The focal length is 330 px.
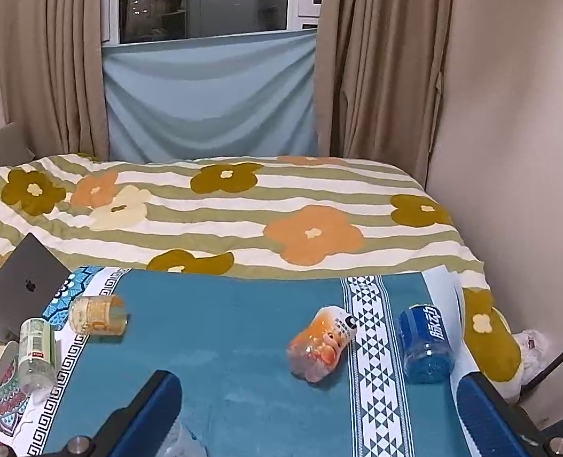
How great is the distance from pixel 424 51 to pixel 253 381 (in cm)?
146.4

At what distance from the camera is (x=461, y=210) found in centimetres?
115.0

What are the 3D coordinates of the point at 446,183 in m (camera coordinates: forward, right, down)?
(1.278, 0.697, -0.214)

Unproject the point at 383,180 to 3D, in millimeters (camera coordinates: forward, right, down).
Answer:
(1265, 404, -201)

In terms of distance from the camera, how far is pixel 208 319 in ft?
1.509

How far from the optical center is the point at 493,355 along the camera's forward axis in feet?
1.669

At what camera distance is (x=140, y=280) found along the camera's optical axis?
0.535 metres

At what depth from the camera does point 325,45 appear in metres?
1.266

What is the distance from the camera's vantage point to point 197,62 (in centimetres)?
142.4

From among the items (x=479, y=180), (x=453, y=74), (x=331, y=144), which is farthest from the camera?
(x=331, y=144)

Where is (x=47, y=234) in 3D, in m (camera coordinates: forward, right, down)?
(0.991, -0.869, -0.017)

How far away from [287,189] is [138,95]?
3.289 feet

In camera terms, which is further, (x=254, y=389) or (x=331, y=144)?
(x=331, y=144)

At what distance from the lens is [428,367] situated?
0.341 metres

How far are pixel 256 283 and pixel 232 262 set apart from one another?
1.105 ft

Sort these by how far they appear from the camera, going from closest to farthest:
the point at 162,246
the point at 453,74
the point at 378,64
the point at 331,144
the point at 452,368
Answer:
the point at 452,368 → the point at 162,246 → the point at 453,74 → the point at 378,64 → the point at 331,144

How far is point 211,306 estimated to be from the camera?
1.584 ft

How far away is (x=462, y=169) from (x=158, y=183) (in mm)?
1186

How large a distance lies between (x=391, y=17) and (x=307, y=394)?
4.761ft

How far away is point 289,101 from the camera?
1.547 meters

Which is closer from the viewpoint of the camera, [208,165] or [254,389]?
[254,389]

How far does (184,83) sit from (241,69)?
288 millimetres

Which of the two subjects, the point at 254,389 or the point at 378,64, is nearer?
the point at 254,389
